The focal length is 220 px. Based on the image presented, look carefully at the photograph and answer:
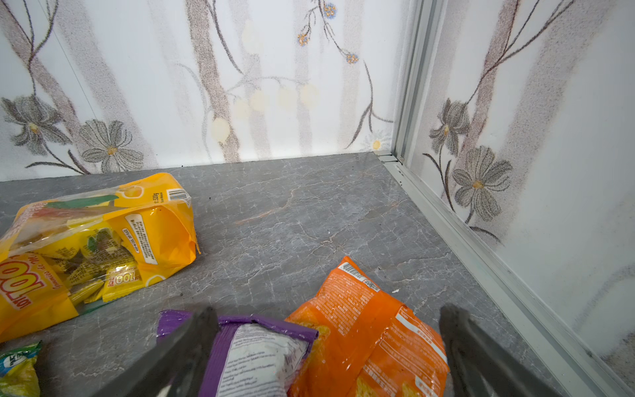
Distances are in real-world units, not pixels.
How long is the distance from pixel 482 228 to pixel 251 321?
348 millimetres

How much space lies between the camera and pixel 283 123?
471 millimetres

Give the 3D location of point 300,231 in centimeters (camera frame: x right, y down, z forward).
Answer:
(-3.3, 5.0, 30.0)

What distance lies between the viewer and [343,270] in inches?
8.87

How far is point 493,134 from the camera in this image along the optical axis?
31.5cm

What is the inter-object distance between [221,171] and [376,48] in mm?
371

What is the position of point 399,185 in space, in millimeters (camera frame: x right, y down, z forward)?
(126, -8, 389)

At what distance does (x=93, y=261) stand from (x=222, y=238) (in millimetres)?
115

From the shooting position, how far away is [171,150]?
0.450 meters

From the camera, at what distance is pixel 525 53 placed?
0.265 meters

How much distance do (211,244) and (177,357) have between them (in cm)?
22.8

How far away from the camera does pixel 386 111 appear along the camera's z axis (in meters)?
0.503

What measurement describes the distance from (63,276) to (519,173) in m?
0.486

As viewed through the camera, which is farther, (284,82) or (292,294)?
(284,82)

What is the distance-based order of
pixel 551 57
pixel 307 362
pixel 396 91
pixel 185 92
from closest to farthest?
pixel 307 362 < pixel 551 57 < pixel 185 92 < pixel 396 91

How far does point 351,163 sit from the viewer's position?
44.9 centimetres

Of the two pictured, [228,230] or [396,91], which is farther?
[396,91]

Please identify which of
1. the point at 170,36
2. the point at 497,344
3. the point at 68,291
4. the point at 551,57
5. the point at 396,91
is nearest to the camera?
the point at 497,344

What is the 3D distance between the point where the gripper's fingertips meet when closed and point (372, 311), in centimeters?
10.9

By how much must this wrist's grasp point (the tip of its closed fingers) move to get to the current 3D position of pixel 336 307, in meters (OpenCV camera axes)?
(0.010, 0.044, 0.099)

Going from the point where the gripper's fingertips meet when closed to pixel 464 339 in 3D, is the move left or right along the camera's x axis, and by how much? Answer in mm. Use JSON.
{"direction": "right", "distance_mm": 48}

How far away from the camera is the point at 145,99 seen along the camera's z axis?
404 millimetres

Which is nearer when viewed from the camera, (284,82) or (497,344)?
(497,344)

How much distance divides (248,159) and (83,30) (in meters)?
0.303

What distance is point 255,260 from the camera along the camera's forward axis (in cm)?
26.2

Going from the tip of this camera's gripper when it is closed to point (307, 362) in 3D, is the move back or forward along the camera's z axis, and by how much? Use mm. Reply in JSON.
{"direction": "forward", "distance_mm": 70}

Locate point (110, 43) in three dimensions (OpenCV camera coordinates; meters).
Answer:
(-0.347, -0.221, 0.360)
